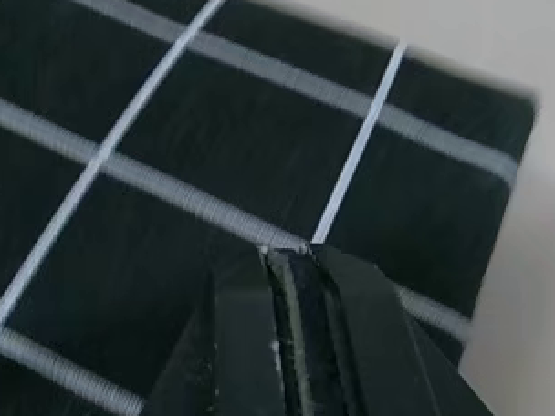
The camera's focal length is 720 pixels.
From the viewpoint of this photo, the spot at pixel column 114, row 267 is 4.6 inches away.
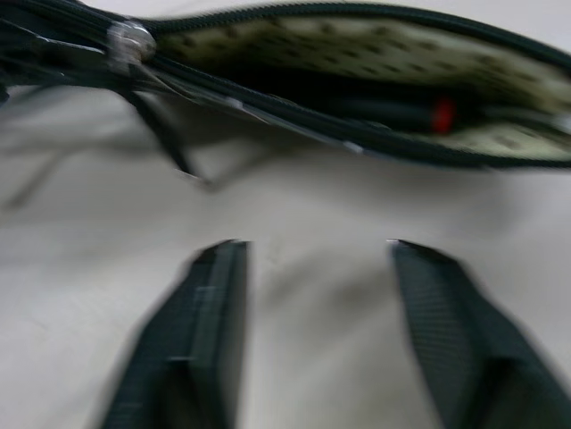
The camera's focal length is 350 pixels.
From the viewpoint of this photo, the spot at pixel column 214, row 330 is 2.4 inches away.
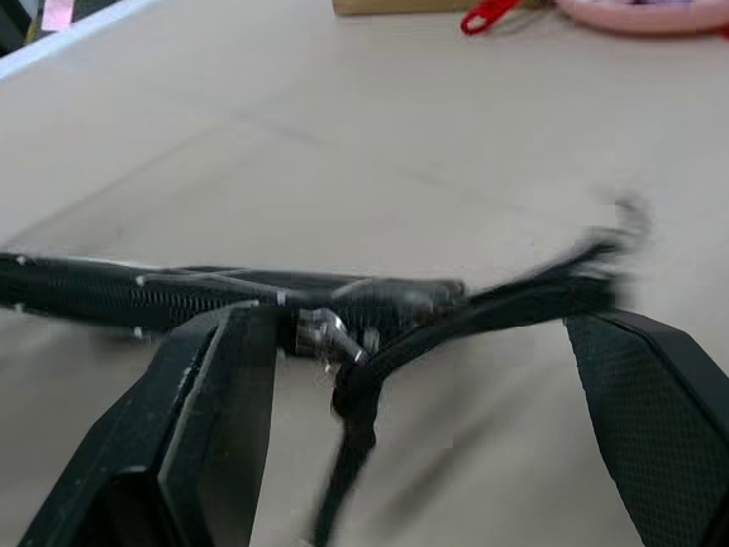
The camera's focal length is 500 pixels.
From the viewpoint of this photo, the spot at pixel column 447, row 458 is 5.9 inches away.
